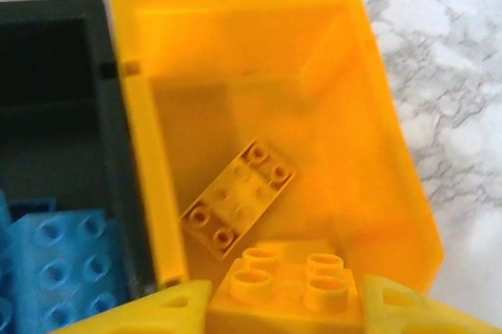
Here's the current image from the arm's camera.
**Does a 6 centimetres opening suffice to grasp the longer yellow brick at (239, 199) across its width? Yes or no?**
Yes.

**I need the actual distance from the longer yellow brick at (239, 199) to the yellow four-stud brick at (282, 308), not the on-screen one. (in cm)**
Around 14.7 centimetres.

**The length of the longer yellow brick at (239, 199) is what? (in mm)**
Around 63 millimetres.

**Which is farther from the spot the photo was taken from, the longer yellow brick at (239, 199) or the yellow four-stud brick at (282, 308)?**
The longer yellow brick.

